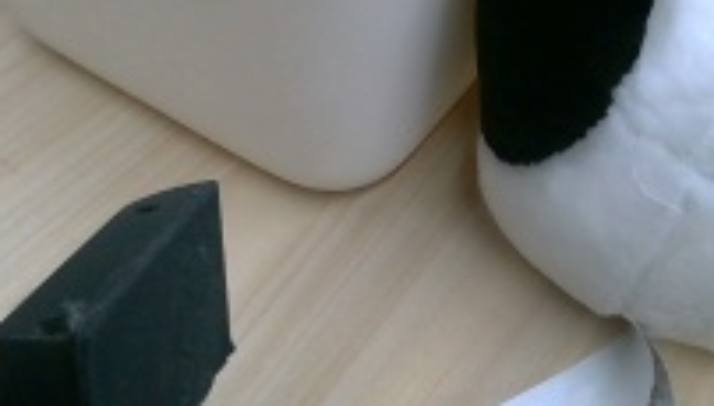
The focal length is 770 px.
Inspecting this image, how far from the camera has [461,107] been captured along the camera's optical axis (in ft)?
0.954

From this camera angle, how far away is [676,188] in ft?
0.598

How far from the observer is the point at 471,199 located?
26.7cm

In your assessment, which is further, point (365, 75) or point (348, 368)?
point (348, 368)

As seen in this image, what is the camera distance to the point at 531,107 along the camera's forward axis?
0.641 ft

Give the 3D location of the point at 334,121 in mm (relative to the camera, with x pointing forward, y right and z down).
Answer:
(222, -6, -24)

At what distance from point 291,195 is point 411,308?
2.27 inches

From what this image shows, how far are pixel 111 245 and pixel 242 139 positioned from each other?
6.48 inches

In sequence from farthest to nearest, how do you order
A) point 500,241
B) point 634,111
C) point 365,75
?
point 500,241 > point 365,75 > point 634,111

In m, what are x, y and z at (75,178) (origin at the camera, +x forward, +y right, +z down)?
(0.264, -0.093, -0.008)

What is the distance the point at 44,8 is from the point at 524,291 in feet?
0.604

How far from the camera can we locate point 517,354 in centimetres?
23.4

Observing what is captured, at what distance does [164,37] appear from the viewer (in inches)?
8.95

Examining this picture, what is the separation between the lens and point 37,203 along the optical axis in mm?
258

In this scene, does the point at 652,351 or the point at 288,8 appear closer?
the point at 288,8

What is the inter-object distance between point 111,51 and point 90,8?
0.016m

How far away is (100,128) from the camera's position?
277mm

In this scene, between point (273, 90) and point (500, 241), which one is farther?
point (500, 241)

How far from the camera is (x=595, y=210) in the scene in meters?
0.196

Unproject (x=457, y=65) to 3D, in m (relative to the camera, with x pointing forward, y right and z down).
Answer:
(0.241, 0.032, -0.044)

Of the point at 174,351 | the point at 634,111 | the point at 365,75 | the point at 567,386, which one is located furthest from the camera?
the point at 567,386

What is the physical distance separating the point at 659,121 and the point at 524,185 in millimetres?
43

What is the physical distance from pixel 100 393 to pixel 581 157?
0.491 ft
